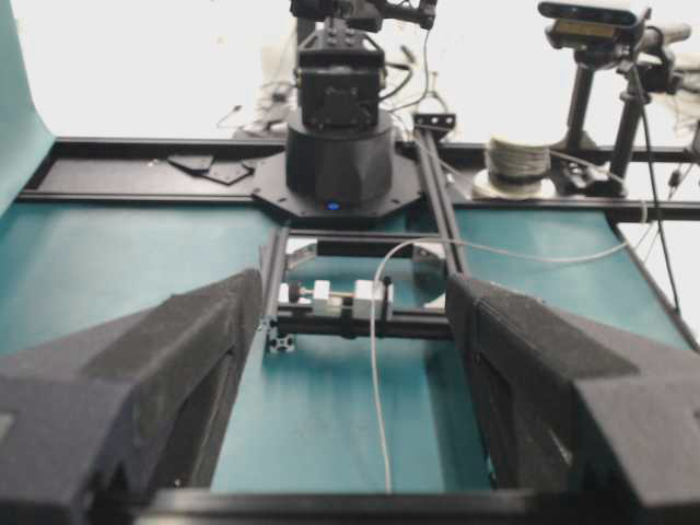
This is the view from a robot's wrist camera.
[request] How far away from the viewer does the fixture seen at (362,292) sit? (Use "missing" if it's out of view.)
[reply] 56.3 centimeters
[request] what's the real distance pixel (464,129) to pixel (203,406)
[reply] 94.6 centimeters
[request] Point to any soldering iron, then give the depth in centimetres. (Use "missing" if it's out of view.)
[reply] missing
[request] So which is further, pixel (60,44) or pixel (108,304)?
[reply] Pixel (60,44)
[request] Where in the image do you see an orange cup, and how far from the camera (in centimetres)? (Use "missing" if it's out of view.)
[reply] missing
